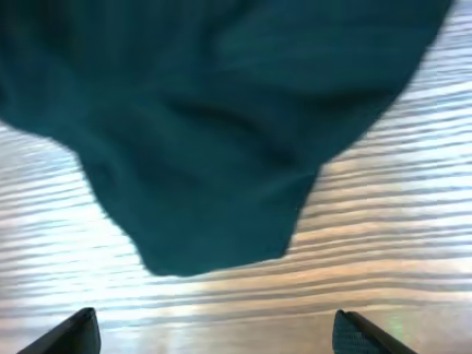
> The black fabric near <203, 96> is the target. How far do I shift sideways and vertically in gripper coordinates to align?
left by 1.0 centimetres, up by 4.5 centimetres
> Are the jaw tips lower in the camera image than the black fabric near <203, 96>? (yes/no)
yes
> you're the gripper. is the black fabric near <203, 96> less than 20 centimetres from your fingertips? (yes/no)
yes
